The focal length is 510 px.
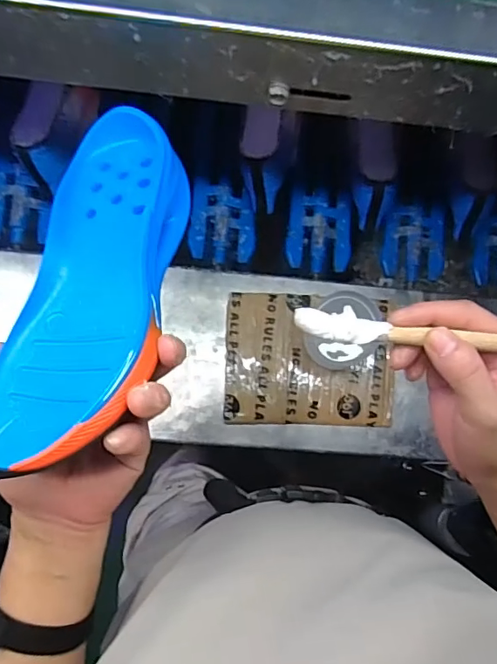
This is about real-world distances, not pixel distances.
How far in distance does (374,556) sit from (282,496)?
15.0cm

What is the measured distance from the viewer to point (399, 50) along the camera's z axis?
354 mm

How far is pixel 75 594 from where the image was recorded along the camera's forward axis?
0.34 m

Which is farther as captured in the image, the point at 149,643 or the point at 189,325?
the point at 189,325

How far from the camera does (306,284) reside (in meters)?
0.74

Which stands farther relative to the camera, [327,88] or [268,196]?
[268,196]

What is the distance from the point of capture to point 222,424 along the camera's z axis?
2.305 ft

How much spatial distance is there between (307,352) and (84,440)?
47.8cm

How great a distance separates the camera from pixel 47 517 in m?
0.33

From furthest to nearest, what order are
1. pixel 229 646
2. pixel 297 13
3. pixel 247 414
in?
pixel 247 414, pixel 297 13, pixel 229 646

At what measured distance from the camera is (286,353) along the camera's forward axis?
0.71m

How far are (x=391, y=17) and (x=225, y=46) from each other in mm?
108

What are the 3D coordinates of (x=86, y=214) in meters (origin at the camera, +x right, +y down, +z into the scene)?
(-0.105, -0.074, 0.350)

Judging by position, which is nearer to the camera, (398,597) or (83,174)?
(398,597)

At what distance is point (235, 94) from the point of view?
0.41m

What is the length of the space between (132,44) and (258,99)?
0.09 meters

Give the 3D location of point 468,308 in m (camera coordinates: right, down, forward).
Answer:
(0.131, -0.012, 0.302)

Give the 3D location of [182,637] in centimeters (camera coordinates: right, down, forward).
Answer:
(-3.8, 17.3, 26.7)

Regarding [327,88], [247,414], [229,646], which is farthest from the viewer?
[247,414]

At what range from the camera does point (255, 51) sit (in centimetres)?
36.7

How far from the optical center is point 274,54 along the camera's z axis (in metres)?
0.37

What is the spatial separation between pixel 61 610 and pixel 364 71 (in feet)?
1.40

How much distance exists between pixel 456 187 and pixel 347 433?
0.39 metres
